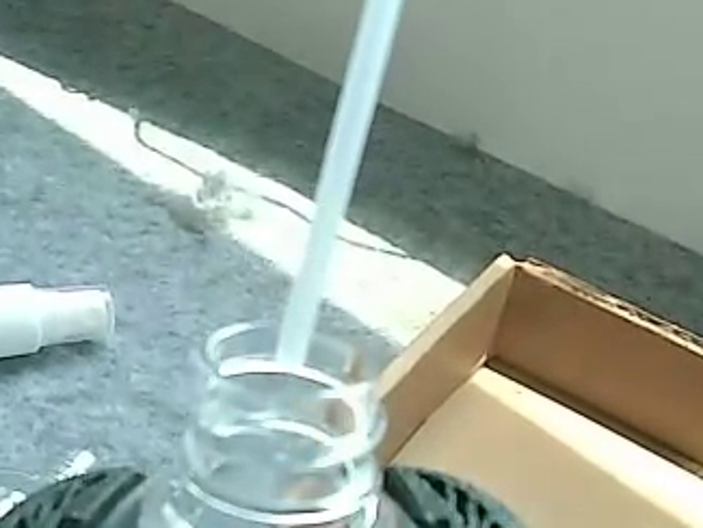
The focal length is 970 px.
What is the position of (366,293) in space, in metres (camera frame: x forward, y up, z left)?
(0.373, -0.011, -0.006)

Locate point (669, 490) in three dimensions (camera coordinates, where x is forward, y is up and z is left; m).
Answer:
(0.313, -0.072, -0.100)

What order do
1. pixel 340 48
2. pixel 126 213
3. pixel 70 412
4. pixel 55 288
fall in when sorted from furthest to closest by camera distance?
pixel 340 48
pixel 126 213
pixel 55 288
pixel 70 412

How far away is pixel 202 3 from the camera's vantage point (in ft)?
1.897

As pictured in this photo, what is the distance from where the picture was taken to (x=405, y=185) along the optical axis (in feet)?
1.491

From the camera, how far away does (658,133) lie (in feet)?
1.481

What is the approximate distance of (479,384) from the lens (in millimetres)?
337

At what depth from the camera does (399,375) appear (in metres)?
0.269

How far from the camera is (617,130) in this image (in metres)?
0.462

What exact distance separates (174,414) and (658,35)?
276 mm

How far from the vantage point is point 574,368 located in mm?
338

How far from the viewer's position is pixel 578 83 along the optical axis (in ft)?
1.524

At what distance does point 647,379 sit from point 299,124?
0.227 meters

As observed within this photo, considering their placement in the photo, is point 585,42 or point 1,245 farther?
point 585,42

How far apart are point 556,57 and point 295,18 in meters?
0.154

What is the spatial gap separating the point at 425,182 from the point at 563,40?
9.1 cm

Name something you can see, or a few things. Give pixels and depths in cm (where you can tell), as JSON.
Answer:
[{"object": "clear bottle", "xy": [273, 477]}, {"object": "box", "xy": [565, 427], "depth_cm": 32.8}]

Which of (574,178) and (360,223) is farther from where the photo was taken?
(574,178)
